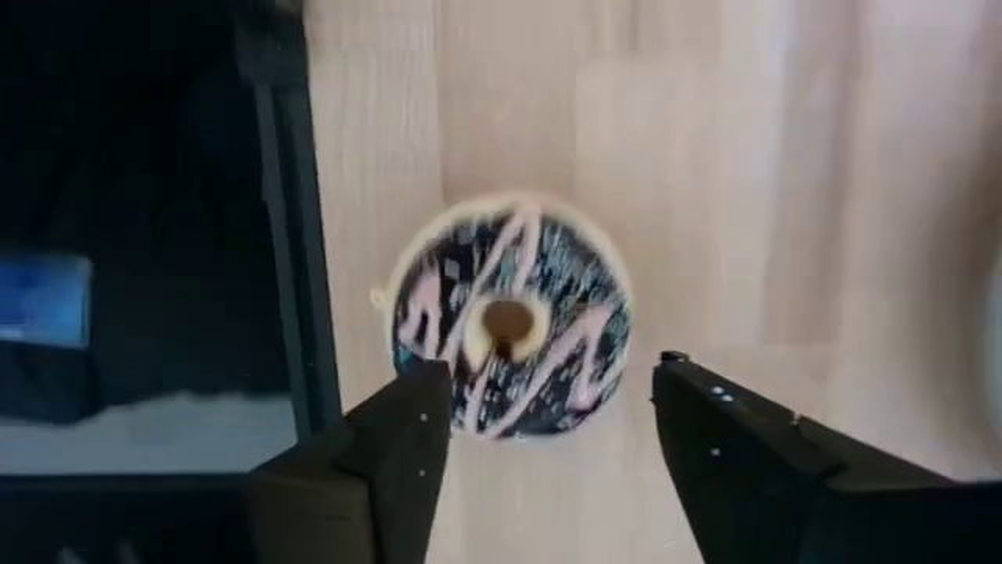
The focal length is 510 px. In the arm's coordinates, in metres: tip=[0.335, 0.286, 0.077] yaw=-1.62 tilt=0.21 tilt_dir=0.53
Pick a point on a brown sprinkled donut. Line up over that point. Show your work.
Brown sprinkled donut: at (509, 318)
Spot straight below the gripper: (555, 319)
Gap right in the image ≈ -0.014 m
Gap up in the image ≈ 0.000 m
Image right, in the arm's axes = (cos(yaw), sin(yaw)) = (cos(-1.62), sin(-1.62)) = (-0.049, -0.999)
Image up, in the arm's axes = (-sin(yaw), cos(yaw)) = (0.999, -0.049)
Move = gap right × image right + gap up × image up = -0.014 × (-0.049, -0.999) + 0.000 × (0.999, -0.049) = (0.001, 0.014) m
Target = tip + move = (0.335, 0.286) + (0.001, 0.014) = (0.336, 0.300) m
Distance to move = √(0.001² + 0.014²) = 0.014 m
Already lined up (within 0.02 m)? 0.014 < 0.02, so yes
